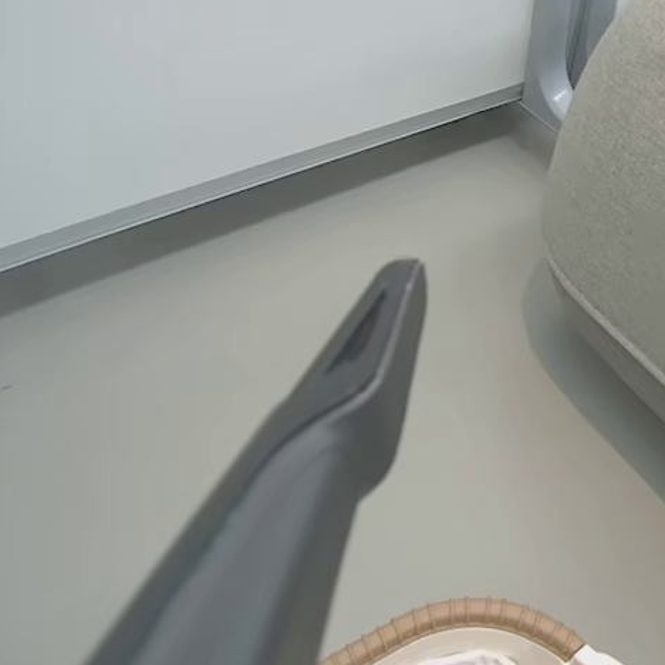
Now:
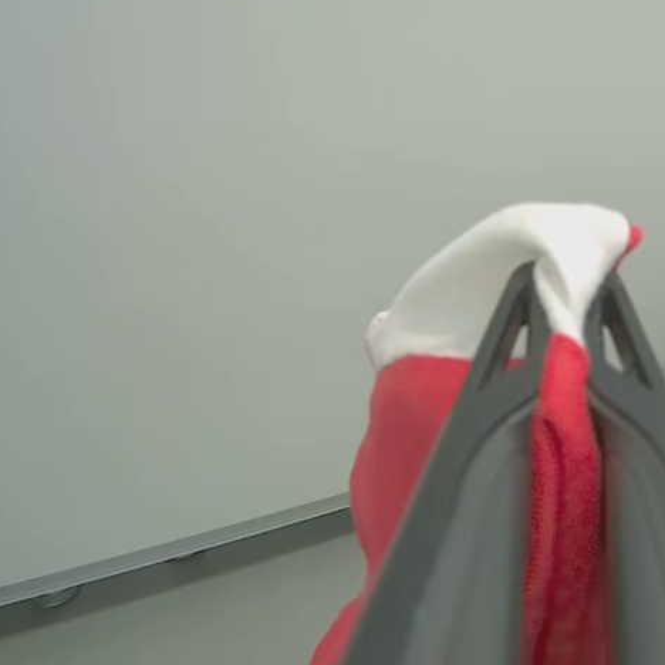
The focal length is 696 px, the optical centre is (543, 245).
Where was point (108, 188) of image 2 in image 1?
out of view
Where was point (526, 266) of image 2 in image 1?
moved
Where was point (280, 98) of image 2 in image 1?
out of view
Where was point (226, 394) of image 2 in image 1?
out of view
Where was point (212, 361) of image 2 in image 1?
out of view
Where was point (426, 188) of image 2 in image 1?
out of view
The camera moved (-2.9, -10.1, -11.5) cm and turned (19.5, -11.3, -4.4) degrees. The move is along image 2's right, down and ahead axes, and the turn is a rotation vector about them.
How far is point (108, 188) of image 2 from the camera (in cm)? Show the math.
In image 1: out of view, so can't triangulate
Estimated depth ≈ 45.1 cm
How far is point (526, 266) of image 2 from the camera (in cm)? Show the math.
In image 1: it moved, so can't triangulate
Estimated depth ≈ 9.5 cm
